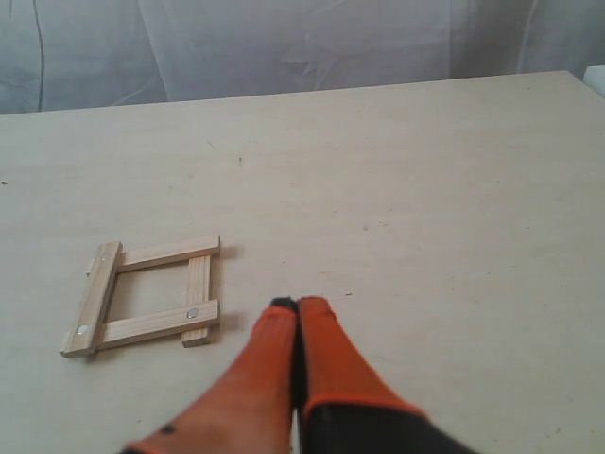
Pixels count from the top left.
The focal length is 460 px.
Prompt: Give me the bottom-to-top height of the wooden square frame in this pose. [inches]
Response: about 0.7 in

